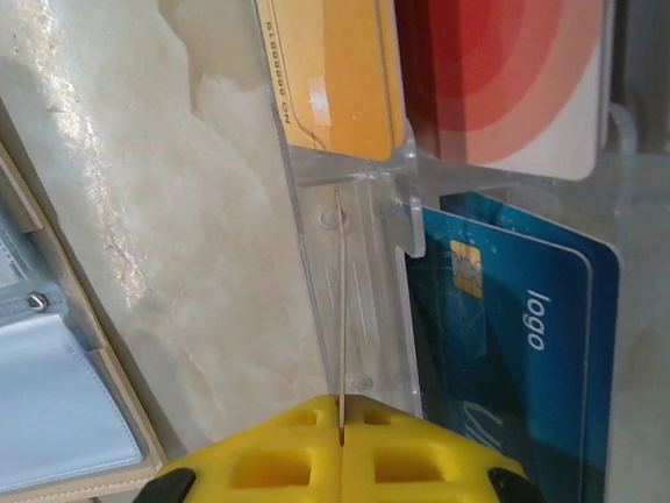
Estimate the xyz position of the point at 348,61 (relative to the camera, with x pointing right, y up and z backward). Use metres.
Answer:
(0.002, 0.035, -0.084)

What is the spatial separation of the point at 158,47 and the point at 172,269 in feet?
0.215

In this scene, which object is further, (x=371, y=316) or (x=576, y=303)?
(x=371, y=316)

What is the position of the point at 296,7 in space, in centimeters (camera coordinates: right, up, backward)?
(-0.8, 5.1, -9.5)

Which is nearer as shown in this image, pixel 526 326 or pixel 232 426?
pixel 526 326

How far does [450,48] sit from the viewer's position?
7.5cm

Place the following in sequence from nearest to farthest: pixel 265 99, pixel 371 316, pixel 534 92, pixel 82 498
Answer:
pixel 534 92
pixel 265 99
pixel 371 316
pixel 82 498

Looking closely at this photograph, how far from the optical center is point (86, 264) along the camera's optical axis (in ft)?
0.478

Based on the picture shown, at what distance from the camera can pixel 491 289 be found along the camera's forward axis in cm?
8.7

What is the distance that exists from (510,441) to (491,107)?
0.225ft

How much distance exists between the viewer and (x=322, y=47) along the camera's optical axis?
0.296 ft

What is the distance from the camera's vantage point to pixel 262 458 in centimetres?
7.1

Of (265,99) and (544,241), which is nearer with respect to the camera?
(544,241)

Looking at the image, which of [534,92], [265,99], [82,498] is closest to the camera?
[534,92]

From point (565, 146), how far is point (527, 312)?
3.0 centimetres

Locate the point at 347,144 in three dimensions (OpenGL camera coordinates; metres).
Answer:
(0.003, 0.022, -0.094)

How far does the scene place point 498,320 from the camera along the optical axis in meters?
0.087

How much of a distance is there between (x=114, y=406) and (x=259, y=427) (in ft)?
0.359

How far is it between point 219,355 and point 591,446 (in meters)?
0.116

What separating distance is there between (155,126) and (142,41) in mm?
22

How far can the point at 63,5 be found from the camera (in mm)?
118

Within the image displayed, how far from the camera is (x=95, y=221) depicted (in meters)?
0.140

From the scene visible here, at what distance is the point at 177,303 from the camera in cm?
15.1
